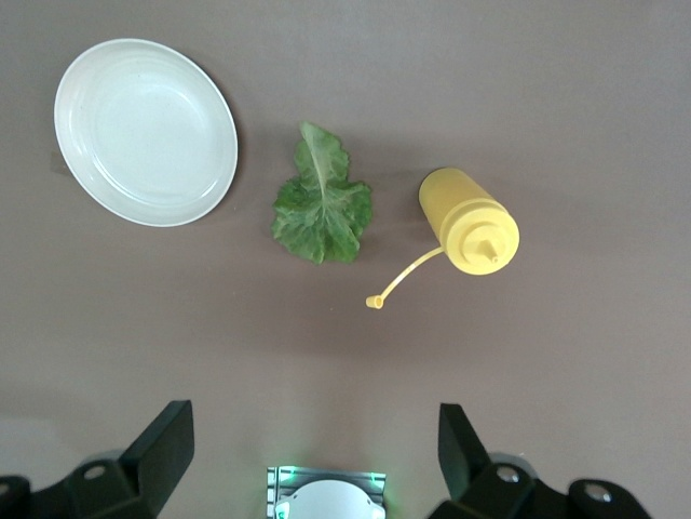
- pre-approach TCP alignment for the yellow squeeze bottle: 11.7 centimeters to the right, 6.3 centimeters up
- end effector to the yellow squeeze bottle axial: 18.4 centimeters
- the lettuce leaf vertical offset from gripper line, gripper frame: 8.1 centimeters up
